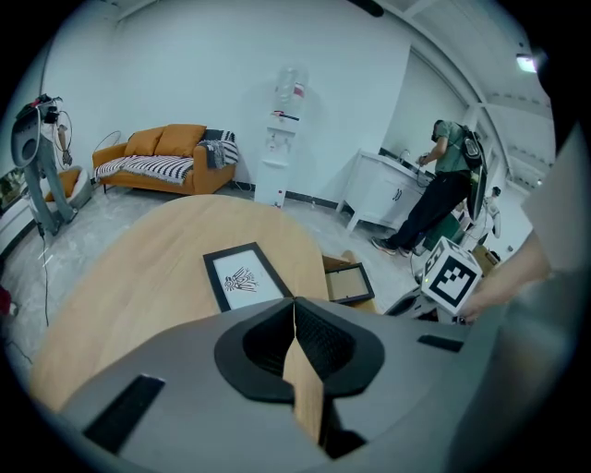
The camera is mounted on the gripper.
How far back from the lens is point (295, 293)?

23.9 cm

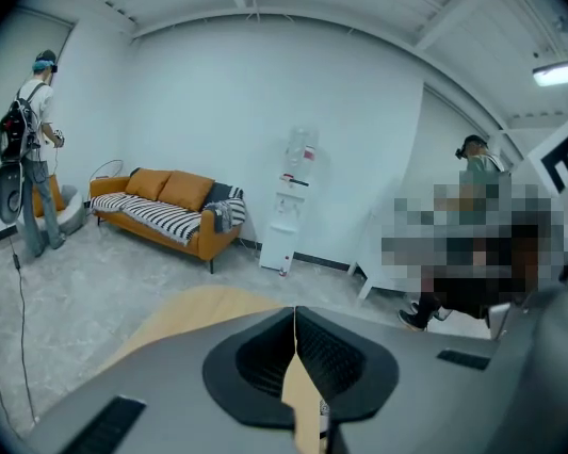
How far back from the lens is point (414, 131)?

129.4 cm

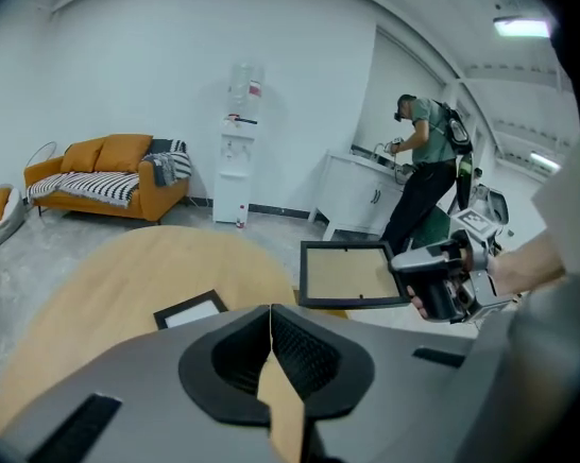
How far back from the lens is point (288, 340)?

8.2 cm

